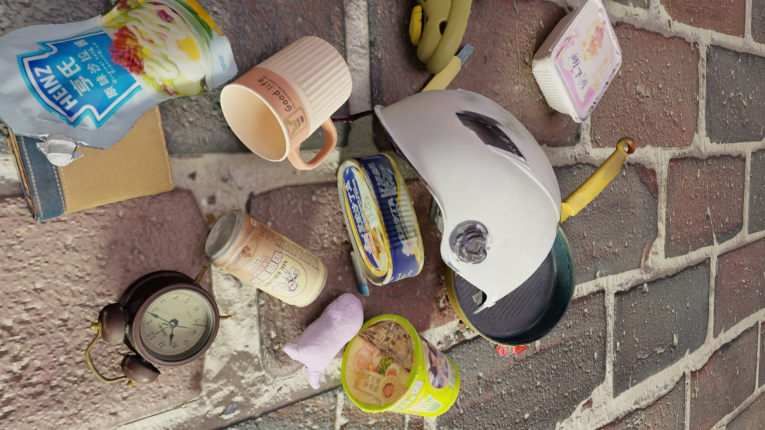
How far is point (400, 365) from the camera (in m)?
0.607
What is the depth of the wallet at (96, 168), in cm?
46.2
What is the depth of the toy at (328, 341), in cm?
62.2
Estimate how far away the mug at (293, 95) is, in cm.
54.6
